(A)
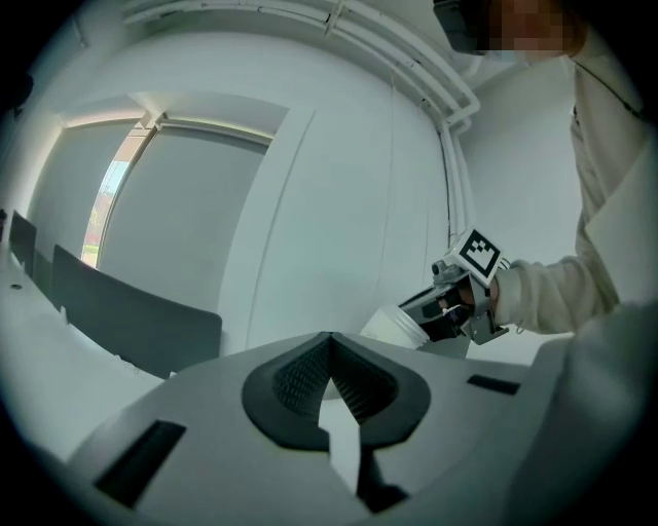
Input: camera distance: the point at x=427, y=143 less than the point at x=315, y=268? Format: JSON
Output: {"value": false}
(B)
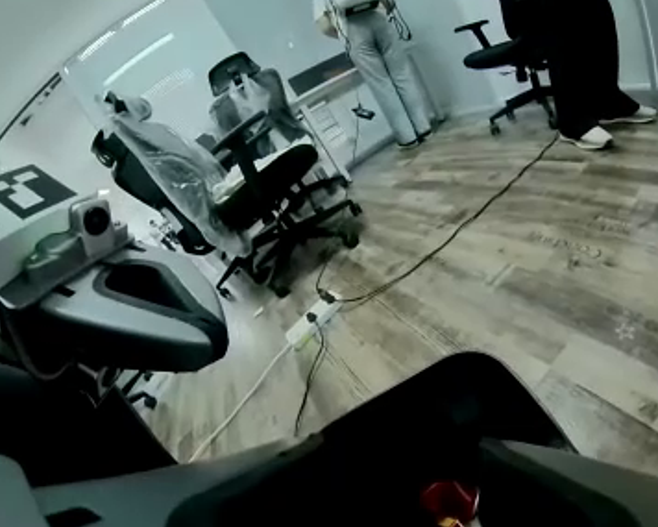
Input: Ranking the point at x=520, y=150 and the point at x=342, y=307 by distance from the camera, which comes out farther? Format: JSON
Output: {"value": "point at x=520, y=150"}
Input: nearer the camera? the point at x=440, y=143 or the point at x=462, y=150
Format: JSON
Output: {"value": "point at x=462, y=150"}
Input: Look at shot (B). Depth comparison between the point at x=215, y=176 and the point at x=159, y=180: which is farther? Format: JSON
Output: {"value": "point at x=215, y=176"}
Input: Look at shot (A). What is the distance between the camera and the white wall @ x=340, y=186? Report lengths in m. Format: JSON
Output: {"value_m": 0.565}
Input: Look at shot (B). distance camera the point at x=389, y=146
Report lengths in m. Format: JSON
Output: {"value_m": 2.544}
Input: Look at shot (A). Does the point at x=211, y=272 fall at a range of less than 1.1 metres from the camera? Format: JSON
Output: {"value": true}
